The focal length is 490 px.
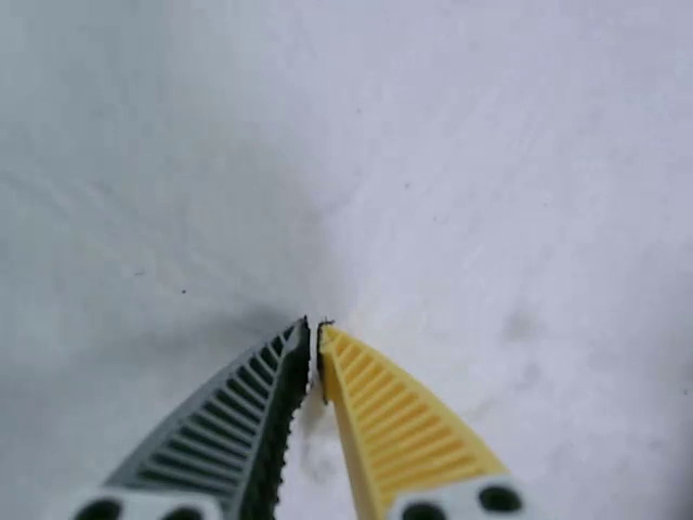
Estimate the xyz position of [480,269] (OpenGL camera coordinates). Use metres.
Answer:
(0.038, -0.002, -0.140)

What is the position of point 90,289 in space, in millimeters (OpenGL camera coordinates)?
(-68, -7, -129)

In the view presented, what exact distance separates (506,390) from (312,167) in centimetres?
8.4

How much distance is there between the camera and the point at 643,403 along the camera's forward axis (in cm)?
14.3

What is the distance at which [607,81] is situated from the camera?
0.14 m

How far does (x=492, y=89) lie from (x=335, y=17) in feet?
0.16

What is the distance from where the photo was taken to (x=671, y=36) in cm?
14.8

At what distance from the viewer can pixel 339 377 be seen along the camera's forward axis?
0.11m

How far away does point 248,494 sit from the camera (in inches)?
3.14

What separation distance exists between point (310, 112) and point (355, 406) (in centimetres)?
8.0

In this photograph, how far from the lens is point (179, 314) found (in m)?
0.13

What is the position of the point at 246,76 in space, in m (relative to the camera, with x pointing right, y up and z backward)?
(-0.028, 0.051, -0.134)

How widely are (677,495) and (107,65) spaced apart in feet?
0.66

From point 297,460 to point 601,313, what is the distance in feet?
0.32

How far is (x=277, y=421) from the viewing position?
99mm

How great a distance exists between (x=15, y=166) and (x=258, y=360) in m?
0.08

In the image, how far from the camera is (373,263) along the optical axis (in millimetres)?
137

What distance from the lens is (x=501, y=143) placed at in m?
0.14
